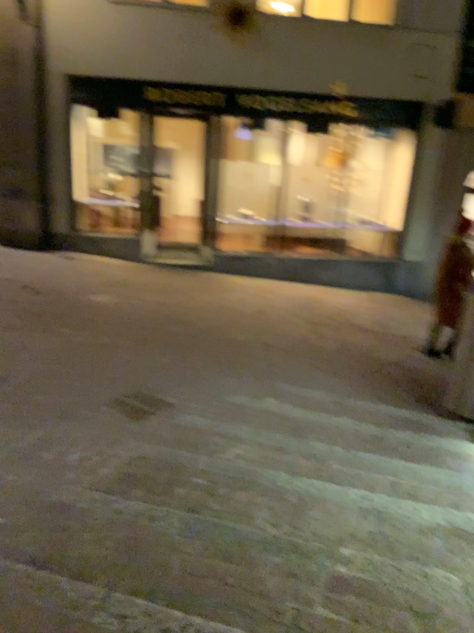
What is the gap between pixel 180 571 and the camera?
2.05 meters

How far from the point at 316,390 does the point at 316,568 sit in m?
2.73

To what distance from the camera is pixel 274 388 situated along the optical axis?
471 cm

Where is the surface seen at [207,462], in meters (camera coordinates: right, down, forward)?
(-0.17, 0.88, 3.06)

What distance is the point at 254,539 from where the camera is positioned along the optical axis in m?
2.30

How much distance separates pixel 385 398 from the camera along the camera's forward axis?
4918mm

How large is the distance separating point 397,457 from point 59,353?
9.34 ft

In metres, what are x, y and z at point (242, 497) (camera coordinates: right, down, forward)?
(0.03, 0.94, 2.67)

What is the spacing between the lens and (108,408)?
371 centimetres

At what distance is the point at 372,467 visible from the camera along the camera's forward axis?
3.25 metres

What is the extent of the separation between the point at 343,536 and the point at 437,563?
15.6 inches

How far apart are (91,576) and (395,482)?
1823 mm

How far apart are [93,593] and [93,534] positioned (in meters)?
0.40

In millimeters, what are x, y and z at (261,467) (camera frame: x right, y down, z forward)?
(148, 908, 3059)

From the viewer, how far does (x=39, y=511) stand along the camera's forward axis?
2369mm

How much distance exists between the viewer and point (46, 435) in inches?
125

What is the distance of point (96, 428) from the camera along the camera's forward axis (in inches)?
132
